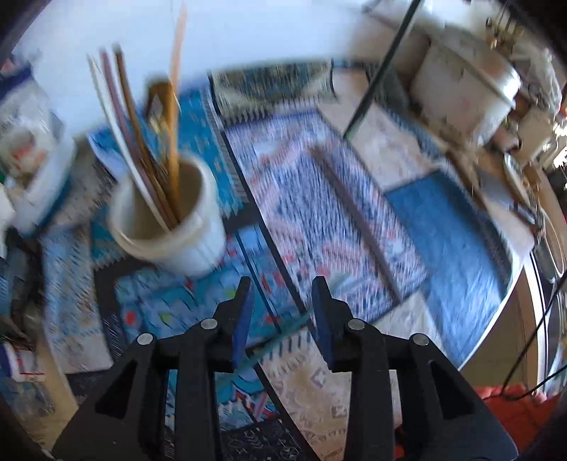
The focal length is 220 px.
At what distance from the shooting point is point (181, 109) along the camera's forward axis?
31.0 centimetres

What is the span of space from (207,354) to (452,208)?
1.297 ft

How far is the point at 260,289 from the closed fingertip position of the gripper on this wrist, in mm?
88

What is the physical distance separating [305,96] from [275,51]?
109 millimetres

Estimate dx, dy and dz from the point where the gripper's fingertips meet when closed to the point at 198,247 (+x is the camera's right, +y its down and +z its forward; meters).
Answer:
(-0.059, -0.022, 0.012)

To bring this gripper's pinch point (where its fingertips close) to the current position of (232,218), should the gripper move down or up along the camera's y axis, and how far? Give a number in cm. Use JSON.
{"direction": "up", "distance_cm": 4.6}

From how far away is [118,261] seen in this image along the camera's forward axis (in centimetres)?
20.3

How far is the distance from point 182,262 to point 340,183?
21.5cm

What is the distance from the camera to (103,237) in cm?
21.1

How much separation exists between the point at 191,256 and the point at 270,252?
9.6 centimetres

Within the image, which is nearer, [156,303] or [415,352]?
[415,352]

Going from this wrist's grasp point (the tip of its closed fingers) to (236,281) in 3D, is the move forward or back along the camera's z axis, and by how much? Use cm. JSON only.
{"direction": "forward", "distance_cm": 8.2}

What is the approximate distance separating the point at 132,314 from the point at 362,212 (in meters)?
0.300

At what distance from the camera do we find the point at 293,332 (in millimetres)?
196

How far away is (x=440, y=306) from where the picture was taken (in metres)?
0.219

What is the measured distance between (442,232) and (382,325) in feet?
0.582

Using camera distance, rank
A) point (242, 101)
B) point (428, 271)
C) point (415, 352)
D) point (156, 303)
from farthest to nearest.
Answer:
point (242, 101) → point (428, 271) → point (156, 303) → point (415, 352)

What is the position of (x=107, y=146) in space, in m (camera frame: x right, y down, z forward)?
(-0.294, -0.136, 0.253)

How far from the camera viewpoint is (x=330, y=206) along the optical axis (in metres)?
0.262

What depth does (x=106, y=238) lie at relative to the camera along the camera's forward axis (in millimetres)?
211

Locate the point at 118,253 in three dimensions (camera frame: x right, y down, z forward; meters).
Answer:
(-0.200, 0.030, 0.206)

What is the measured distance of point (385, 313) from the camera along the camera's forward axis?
21.1cm

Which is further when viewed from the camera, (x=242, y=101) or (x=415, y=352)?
(x=242, y=101)

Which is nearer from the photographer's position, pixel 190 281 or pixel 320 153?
pixel 190 281

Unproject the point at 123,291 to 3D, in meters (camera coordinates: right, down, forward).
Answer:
(-0.182, 0.071, 0.190)

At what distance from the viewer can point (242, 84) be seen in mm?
317

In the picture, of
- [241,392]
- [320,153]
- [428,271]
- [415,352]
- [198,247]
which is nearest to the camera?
[415,352]
